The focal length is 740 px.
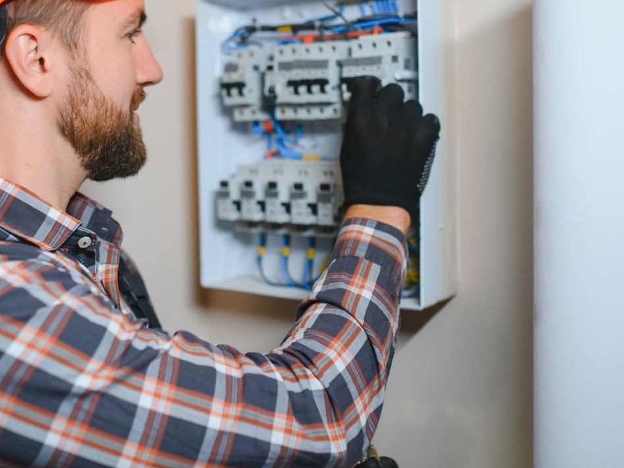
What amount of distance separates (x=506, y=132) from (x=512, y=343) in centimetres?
34

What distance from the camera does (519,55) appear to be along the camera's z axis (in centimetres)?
116

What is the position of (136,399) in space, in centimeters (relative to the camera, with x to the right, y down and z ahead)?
(-16, 15, 68)

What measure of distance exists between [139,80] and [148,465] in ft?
1.65

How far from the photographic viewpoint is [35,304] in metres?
0.67

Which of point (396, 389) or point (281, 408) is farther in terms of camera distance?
point (396, 389)

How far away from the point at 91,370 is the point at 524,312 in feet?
2.51

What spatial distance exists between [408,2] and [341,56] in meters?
0.15

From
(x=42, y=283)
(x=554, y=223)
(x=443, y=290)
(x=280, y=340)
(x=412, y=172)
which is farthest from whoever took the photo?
(x=280, y=340)

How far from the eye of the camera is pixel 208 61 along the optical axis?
53.4 inches

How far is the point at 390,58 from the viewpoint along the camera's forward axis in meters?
1.15

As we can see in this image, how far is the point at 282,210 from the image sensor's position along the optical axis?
1282 millimetres

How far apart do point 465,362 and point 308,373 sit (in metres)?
0.58

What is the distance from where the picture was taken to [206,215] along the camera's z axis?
139 centimetres

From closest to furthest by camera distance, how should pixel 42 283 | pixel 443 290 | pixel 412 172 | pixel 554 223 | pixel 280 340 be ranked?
pixel 42 283 → pixel 554 223 → pixel 412 172 → pixel 443 290 → pixel 280 340

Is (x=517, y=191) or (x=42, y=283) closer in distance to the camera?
(x=42, y=283)

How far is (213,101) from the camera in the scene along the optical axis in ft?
4.50

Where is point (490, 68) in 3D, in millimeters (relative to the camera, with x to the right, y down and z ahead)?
(281, -263, 1195)

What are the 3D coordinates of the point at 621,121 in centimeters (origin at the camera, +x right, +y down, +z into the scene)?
(31, -11, 77)

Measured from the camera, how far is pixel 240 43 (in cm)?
137

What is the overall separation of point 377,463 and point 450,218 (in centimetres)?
40

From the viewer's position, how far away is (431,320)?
131cm

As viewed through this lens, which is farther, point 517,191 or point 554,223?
point 517,191
